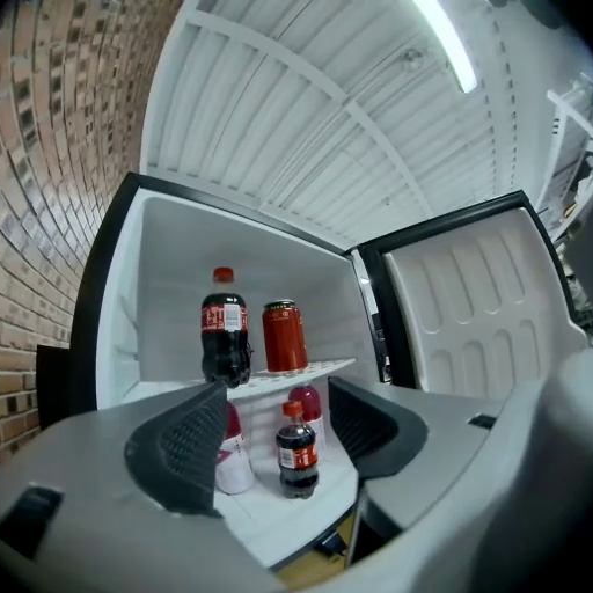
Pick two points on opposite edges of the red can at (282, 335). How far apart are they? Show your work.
Physical span ≈ 5.9 cm
Opposite edges: (264, 337), (302, 333)
Span in pixels = sqrt((302 - 264)^2 + (337 - 333)^2) = 38 px
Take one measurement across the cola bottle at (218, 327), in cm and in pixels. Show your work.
Physical span ≈ 5.4 cm
Opposite edges: (202, 327), (246, 327)
Span in pixels = 246 - 202 = 44 px
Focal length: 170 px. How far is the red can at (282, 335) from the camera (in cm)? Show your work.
Depth = focal length * physical span / span in pixels = 170 * 5.9 / 38 = 26.4 cm
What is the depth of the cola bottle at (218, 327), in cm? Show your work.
Depth = focal length * physical span / span in pixels = 170 * 5.4 / 44 = 20.9 cm
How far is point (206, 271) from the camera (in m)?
0.295
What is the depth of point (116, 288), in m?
0.108
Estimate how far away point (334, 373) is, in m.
0.338
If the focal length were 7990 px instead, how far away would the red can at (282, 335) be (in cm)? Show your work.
Depth = focal length * physical span / span in pixels = 7990 * 5.9 / 38 = 1240.6 cm
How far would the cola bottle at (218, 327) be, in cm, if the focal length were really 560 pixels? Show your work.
Depth = focal length * physical span / span in pixels = 560 * 5.4 / 44 = 68.7 cm
